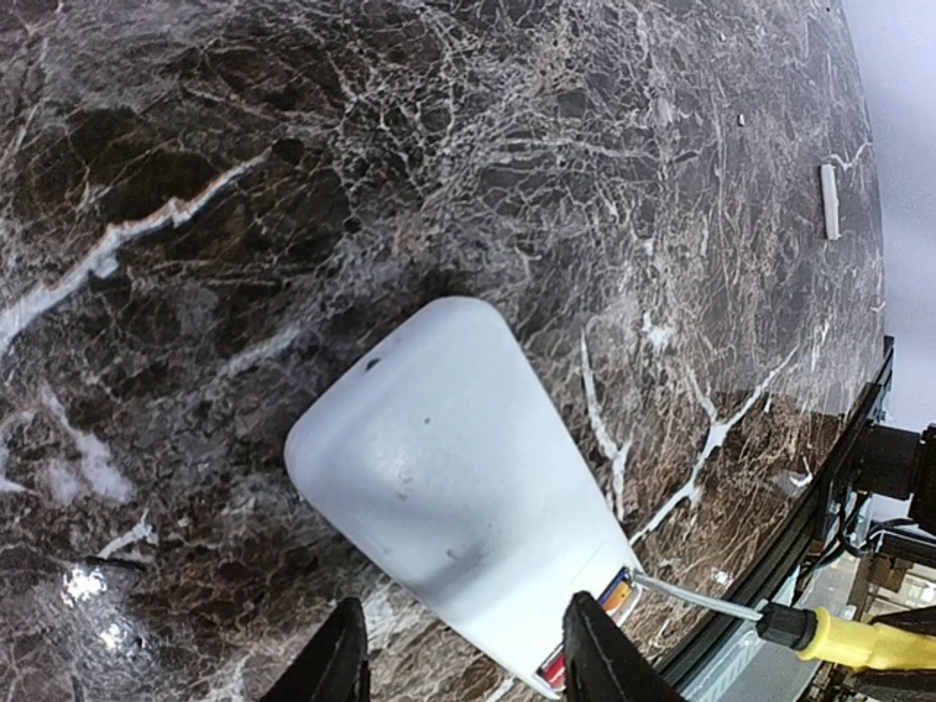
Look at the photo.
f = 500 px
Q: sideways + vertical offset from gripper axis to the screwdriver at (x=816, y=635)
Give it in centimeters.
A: It's 11.3cm right and 4.2cm down in the gripper's frame.
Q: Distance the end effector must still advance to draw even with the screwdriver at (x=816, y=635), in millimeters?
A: It's 5mm.
